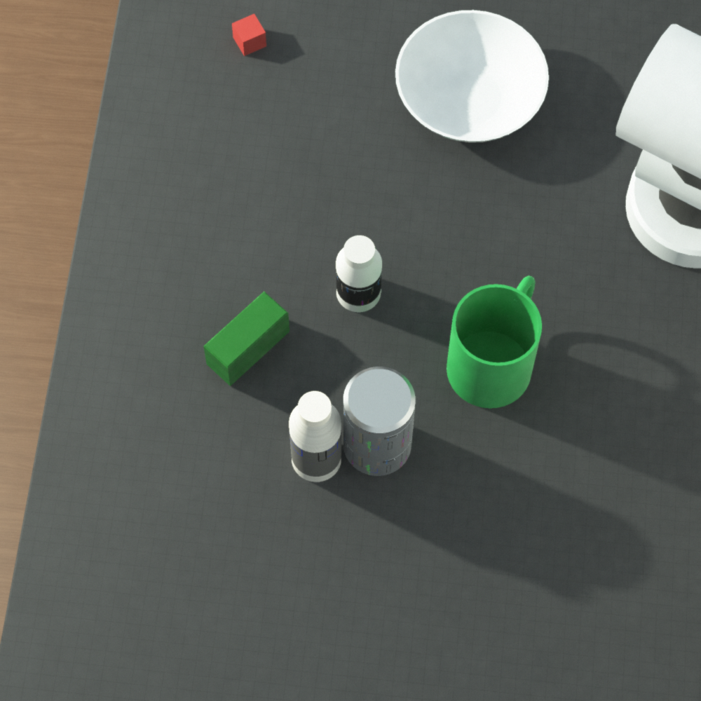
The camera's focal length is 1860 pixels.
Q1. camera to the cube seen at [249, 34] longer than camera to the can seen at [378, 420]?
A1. yes

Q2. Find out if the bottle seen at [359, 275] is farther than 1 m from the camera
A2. yes

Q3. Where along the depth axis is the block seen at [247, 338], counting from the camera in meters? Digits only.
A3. 1.80

